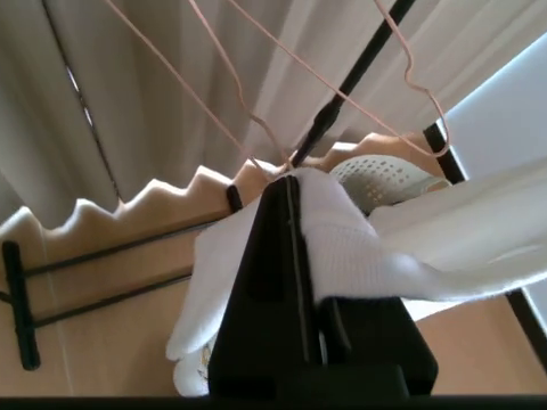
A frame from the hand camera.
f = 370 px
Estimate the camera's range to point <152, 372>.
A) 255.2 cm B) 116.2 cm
B
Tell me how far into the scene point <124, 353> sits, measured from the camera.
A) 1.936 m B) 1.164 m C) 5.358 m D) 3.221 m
B
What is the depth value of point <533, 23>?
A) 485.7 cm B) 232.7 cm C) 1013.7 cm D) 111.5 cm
D
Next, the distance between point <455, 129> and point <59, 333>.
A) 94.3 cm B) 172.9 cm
B
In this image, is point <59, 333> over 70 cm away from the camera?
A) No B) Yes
B
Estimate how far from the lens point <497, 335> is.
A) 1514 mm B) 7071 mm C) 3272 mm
A
